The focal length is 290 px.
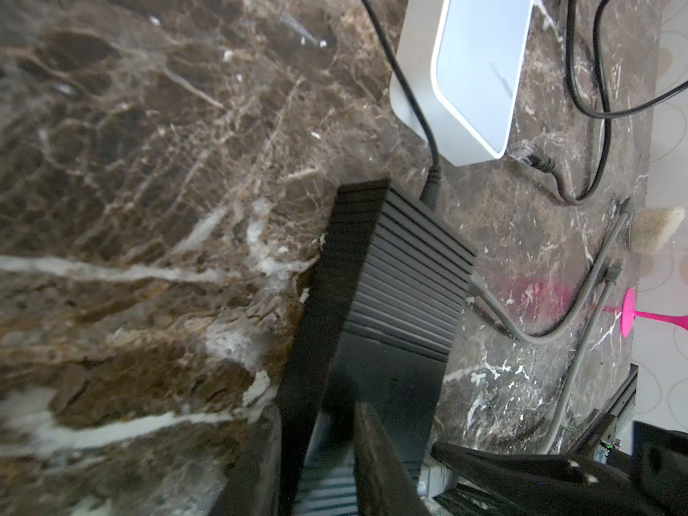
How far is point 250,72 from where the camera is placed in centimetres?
9.3

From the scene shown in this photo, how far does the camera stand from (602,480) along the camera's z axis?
12.9 cm

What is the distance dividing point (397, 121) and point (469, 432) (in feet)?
0.628

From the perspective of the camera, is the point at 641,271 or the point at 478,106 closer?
the point at 478,106

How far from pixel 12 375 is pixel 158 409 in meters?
0.035

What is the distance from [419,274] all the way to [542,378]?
0.816 feet

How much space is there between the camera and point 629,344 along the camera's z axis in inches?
21.38

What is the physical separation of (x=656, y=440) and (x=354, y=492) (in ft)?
0.403

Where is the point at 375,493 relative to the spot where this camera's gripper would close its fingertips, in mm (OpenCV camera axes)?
(17, -2, -28)

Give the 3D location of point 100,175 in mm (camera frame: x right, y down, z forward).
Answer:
(-63, -20, 69)

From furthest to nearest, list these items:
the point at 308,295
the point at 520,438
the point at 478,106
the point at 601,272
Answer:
the point at 601,272
the point at 520,438
the point at 478,106
the point at 308,295

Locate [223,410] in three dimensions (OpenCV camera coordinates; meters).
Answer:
(-0.041, 0.048, 0.093)

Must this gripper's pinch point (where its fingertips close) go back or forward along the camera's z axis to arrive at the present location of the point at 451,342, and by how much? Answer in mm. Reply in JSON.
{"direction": "forward", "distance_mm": 35}

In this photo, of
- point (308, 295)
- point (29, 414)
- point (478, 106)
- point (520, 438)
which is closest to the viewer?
point (29, 414)

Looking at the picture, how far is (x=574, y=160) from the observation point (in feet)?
0.990

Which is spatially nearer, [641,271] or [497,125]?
[497,125]

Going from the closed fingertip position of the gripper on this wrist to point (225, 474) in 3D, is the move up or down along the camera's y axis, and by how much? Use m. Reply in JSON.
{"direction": "down", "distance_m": 0.019}

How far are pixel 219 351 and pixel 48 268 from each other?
4.9 cm

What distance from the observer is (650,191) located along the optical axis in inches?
22.47

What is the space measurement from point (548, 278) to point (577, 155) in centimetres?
12.5

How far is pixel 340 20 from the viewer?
0.115 m

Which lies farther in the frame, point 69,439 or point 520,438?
point 520,438

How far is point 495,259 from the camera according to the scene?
21.1 centimetres

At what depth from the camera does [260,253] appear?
0.099m

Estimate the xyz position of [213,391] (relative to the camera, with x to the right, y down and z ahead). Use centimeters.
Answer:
(-4.3, 4.1, 9.1)

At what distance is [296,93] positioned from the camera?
104mm

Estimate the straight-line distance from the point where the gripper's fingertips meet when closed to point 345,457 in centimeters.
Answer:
1.5
